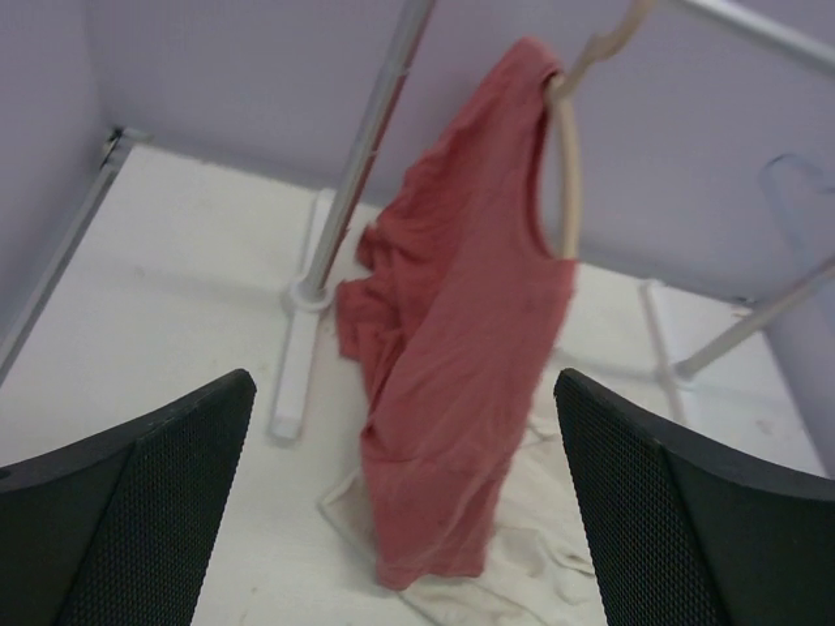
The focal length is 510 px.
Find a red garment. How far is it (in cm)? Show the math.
Location: (450, 326)
Endpoints: (376, 533), (536, 41)
Span in the image = sqrt((536 - 376)^2 + (533 - 41)^2) = 517 px
Actual span ≈ 50.5 cm
Distance = focal length * actual span / span in the image = 510 * 50.5 / 517 = 49.8 cm
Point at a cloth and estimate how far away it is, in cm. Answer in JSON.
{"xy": [538, 581], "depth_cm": 50.5}
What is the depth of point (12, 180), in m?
0.507
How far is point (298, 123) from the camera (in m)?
0.700
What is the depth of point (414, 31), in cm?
35.9
